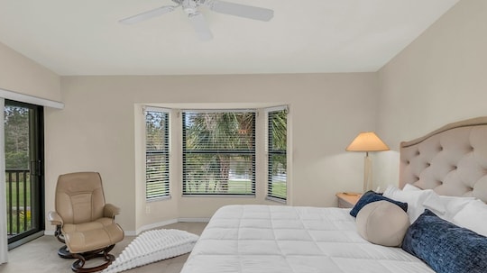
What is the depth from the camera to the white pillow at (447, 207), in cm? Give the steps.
Opposite edges: (429, 194), (477, 200)
Actual size across the view ≈ 33.5 cm
Size in pixels = sqrt((477 - 429)^2 + (200 - 194)^2) = 48 px
Focal length ≈ 250 px
Depth = focal length * actual size / size in pixels = 250 * 33.5 / 48 = 174.5 cm
